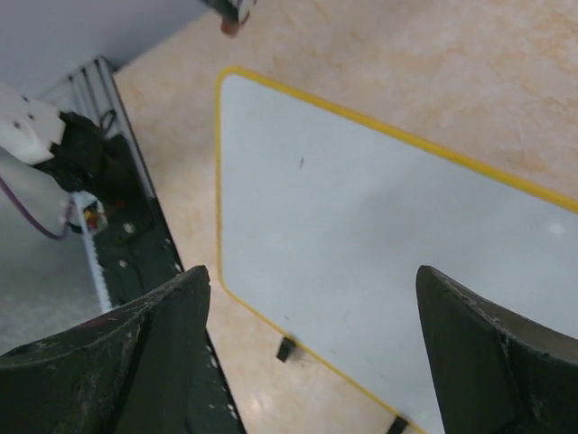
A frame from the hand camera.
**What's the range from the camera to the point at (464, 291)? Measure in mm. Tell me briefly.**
The z-distance from the camera to the point at (464, 291) is 109 mm.

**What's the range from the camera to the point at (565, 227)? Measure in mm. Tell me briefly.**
The z-distance from the camera to the point at (565, 227) is 210 mm.

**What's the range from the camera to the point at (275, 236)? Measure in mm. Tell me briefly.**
The z-distance from the camera to the point at (275, 236) is 390 mm.

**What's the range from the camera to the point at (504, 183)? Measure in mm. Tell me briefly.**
The z-distance from the camera to the point at (504, 183) is 224 mm.

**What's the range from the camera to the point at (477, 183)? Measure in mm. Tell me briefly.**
The z-distance from the camera to the point at (477, 183) is 235 mm.

